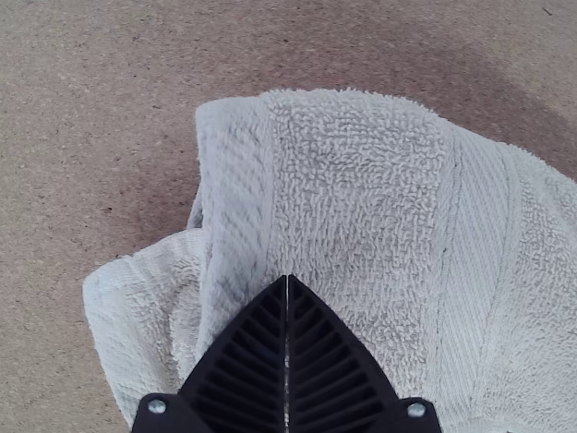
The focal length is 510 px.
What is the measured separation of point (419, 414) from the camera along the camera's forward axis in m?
0.093

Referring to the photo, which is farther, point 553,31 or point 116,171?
point 553,31

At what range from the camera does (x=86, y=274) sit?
15.7cm

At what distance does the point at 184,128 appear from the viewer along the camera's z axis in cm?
16.4

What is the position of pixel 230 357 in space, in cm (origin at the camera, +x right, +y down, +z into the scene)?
(-1.4, 3.4, 11.7)

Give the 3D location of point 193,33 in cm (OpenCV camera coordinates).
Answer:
(-3.4, -6.5, 16.6)

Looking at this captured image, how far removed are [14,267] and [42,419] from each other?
57mm

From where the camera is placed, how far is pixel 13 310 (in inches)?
6.00

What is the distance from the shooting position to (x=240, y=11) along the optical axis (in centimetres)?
16.9

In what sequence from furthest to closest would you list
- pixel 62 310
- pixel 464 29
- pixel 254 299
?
1. pixel 464 29
2. pixel 62 310
3. pixel 254 299

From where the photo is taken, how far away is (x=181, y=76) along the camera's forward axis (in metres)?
0.165

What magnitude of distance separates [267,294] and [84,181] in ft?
0.245

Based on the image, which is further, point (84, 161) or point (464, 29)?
point (464, 29)

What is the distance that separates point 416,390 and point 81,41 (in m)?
0.170

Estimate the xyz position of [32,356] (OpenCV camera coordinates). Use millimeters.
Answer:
(-91, 49, 152)

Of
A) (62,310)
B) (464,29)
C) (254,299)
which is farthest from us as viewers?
(464,29)

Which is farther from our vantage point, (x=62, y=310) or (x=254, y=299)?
(x=62, y=310)

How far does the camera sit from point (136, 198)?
6.34 inches

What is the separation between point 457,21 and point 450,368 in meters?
0.133

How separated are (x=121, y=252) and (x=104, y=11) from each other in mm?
89

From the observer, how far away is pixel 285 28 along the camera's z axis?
171 mm

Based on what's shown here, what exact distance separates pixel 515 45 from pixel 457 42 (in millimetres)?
29

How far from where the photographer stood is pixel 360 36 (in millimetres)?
175
